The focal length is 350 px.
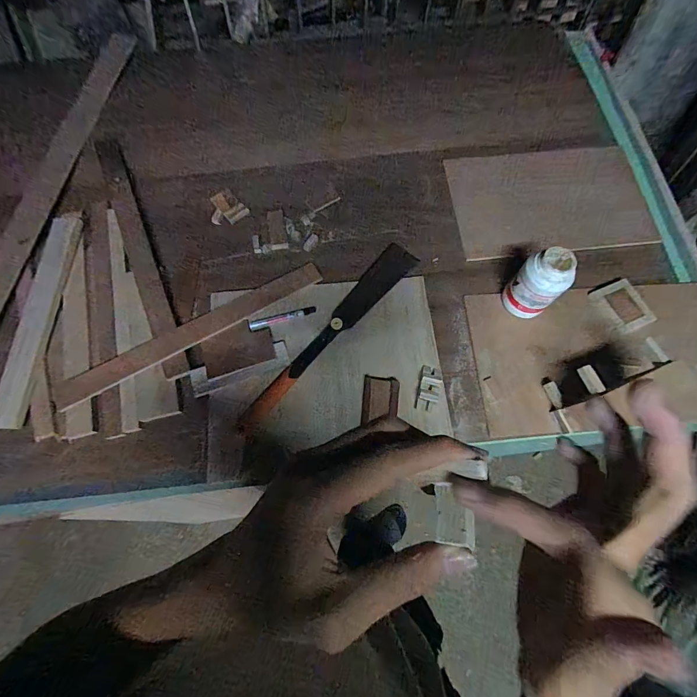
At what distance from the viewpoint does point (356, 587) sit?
0.497ft

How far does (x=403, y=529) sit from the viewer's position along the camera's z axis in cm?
15.9

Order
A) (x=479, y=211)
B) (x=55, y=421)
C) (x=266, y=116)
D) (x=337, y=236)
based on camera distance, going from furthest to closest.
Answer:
(x=266, y=116) → (x=479, y=211) → (x=337, y=236) → (x=55, y=421)

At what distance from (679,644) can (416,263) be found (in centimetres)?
136.1

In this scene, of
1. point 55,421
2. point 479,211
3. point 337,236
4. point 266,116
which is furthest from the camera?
point 266,116

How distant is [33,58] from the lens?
4.639 feet

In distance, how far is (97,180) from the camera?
898 mm

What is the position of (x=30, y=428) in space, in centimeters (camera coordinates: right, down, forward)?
(-66.9, 17.1, 74.7)

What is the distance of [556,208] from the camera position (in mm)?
951

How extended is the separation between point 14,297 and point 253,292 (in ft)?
1.797

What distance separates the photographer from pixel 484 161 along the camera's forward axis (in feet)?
3.230

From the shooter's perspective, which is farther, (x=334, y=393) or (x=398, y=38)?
(x=398, y=38)

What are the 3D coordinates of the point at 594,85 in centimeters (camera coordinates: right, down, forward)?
(76.4, -80.8, 112.6)

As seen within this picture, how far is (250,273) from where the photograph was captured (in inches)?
32.64

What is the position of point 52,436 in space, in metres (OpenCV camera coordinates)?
(-0.591, 0.179, 0.707)

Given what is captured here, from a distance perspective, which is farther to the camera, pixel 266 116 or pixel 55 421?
pixel 266 116

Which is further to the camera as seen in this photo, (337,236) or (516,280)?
(337,236)

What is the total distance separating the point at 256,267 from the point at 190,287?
15.7 centimetres

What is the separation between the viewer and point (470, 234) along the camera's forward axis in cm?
98.7

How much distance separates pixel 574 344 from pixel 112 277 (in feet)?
3.422

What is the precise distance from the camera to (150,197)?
2.878ft

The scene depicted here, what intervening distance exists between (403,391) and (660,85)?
1950 millimetres

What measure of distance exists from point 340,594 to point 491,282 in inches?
32.50
